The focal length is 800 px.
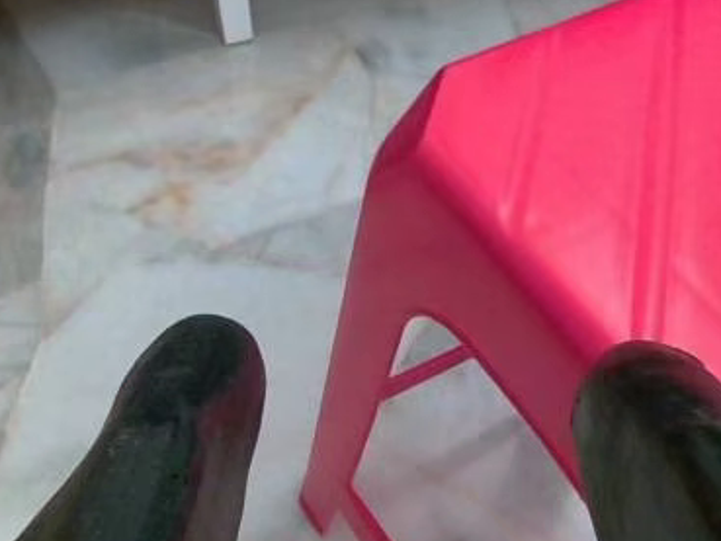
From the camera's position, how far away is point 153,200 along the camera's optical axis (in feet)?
2.90

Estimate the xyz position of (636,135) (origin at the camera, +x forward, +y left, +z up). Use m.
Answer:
(0.297, -0.102, 0.049)

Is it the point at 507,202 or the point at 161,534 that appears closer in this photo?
the point at 161,534

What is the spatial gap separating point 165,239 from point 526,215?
0.64m

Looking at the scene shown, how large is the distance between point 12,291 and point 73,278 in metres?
0.06

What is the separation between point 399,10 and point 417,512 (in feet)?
2.30

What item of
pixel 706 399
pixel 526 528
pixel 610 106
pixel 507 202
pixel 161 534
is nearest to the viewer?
pixel 161 534

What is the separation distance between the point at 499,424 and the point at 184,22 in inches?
27.08

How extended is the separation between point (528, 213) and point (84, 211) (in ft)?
2.30

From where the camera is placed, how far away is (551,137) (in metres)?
0.30

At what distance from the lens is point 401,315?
352 millimetres

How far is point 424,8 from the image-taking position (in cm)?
109.9

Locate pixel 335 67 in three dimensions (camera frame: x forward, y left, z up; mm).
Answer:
(1024, 32, 254)

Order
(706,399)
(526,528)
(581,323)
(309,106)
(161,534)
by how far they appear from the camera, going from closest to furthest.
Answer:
(161,534), (706,399), (581,323), (526,528), (309,106)

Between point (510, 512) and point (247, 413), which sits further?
point (510, 512)

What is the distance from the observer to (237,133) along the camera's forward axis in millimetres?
949

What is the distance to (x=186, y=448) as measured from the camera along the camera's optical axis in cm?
6.9

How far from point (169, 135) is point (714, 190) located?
761 millimetres

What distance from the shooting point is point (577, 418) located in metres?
0.11

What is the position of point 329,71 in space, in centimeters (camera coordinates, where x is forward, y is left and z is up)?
(101.9, 3.9, 24.8)

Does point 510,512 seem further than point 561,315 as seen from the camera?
Yes

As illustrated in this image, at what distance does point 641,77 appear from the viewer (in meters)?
0.32

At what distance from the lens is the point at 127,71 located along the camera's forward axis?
1.01m
